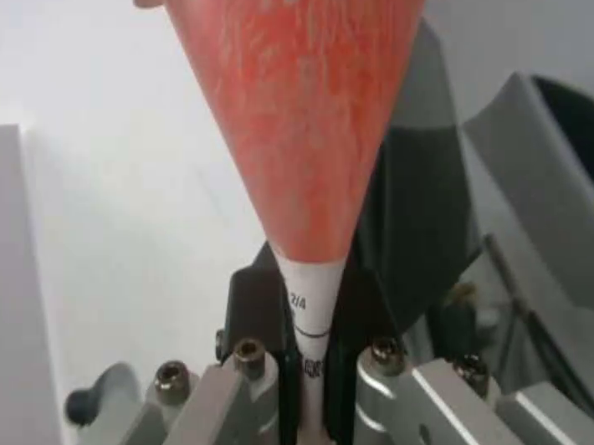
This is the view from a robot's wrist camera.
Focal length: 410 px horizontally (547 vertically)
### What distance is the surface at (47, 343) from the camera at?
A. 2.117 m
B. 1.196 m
B.

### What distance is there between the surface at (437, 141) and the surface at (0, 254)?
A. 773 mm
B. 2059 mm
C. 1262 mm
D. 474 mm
C.

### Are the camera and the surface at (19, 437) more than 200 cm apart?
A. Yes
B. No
B.

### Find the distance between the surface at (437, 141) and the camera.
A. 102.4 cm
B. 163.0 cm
A.

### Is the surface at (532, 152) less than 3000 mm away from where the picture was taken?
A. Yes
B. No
A.

